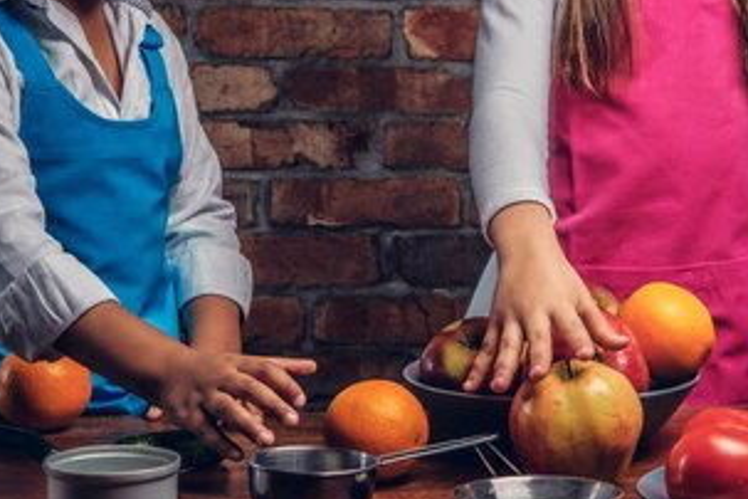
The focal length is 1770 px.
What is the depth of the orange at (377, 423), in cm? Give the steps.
Opposite edges: (329, 403), (414, 464)
Actual span ≈ 8.1 cm
Apparent span = √((414 − 329)² + (464 − 403)²) = 105 px
Distance from the camera = focal length × actual span ÷ apparent span = 1770 × 8.1 ÷ 105 = 136.5 cm
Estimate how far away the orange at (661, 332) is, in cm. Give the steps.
Opposite edges: (647, 283), (696, 374)
Actual span ≈ 8.7 cm
Apparent span = √((696 − 647)² + (374 − 283)²) = 103 px
Distance from the camera = focal length × actual span ÷ apparent span = 1770 × 8.7 ÷ 103 = 149.5 cm
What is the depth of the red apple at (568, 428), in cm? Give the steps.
Opposite edges: (508, 421), (643, 421)
Actual span ≈ 9.9 cm
Apparent span = 643 − 508 = 135 px
Distance from the camera = focal length × actual span ÷ apparent span = 1770 × 9.9 ÷ 135 = 129.8 cm
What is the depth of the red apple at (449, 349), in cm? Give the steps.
Opposite edges: (466, 318), (439, 385)
Actual span ≈ 5.9 cm
Apparent span = √((466 − 439)² + (385 − 318)²) = 72 px
Distance from the camera = focal length × actual span ÷ apparent span = 1770 × 5.9 ÷ 72 = 145.0 cm
